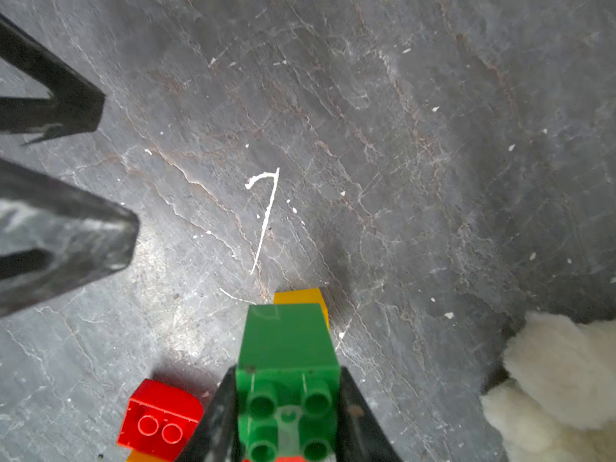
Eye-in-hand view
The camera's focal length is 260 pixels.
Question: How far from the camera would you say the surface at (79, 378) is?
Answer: about 172 mm

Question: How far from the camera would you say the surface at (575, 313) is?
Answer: about 196 mm

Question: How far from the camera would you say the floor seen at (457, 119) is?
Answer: about 175 mm

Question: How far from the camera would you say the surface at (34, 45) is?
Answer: about 78 mm

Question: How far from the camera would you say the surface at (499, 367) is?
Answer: about 196 mm

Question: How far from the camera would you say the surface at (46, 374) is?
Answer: about 170 mm

